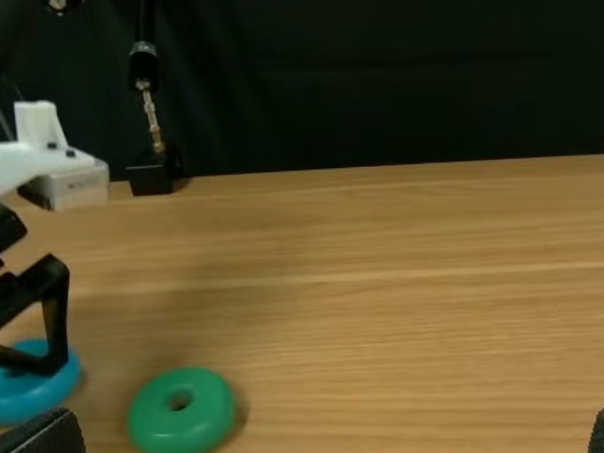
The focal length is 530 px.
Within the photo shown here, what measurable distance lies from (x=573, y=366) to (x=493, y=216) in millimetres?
202

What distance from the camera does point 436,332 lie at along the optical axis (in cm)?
34.9

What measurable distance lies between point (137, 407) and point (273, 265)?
182 mm

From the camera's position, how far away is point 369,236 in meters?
0.474

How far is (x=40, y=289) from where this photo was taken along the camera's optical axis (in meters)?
0.282

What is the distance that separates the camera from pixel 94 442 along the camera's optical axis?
11.74 inches

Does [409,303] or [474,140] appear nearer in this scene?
[409,303]

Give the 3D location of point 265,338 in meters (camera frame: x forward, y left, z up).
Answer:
(0.363, 0.025, -0.077)

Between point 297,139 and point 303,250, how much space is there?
0.307m

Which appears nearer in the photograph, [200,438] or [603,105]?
[200,438]

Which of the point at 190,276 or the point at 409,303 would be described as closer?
the point at 409,303

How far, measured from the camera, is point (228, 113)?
0.727 metres

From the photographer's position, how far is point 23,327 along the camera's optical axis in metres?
0.403

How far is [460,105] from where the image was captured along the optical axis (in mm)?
695

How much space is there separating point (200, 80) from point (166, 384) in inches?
19.63

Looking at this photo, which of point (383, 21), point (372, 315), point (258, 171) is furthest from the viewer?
point (258, 171)

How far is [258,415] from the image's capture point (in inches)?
11.91

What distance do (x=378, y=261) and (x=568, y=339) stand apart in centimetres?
16.0

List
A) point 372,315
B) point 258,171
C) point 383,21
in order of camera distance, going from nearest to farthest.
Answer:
1. point 372,315
2. point 383,21
3. point 258,171

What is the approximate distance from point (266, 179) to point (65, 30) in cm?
32.3

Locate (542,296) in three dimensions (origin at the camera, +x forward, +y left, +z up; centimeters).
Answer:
(37.0, -17.4, -5.1)

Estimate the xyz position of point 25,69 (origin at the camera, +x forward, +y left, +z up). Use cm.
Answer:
(70.2, 35.5, 20.2)

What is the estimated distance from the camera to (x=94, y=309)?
41.6 cm
